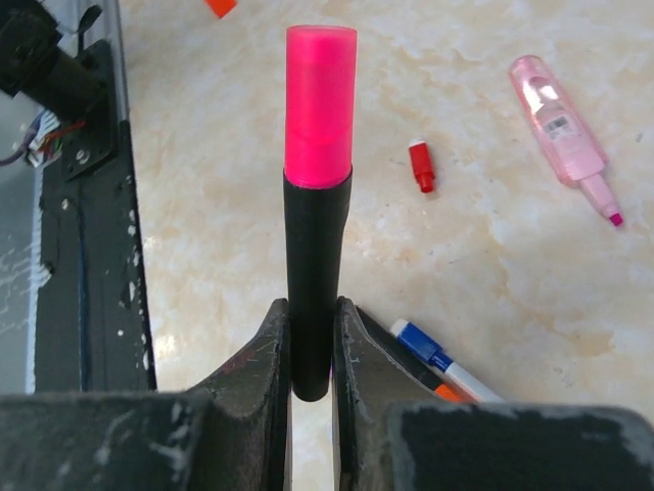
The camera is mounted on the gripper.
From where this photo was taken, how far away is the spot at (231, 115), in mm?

about 410 mm

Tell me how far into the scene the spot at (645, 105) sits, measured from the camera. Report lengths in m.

about 0.263 m

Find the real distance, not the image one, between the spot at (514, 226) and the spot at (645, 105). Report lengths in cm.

about 10.6 cm

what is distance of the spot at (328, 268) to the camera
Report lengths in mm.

about 113 mm

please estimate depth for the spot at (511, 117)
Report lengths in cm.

about 29.5 cm

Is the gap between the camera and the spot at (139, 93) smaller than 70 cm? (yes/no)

yes

